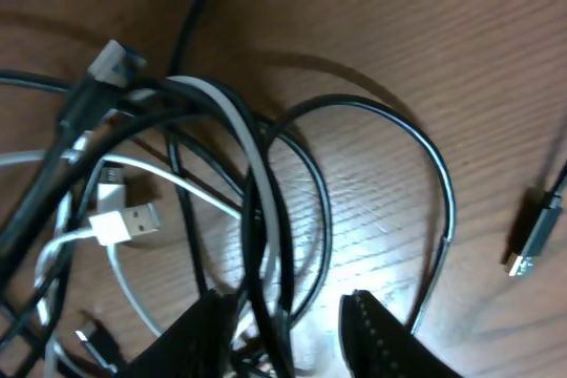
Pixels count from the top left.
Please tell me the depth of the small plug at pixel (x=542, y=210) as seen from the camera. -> About 0.164 metres.
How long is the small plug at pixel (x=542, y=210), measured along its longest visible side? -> About 0.047 metres.
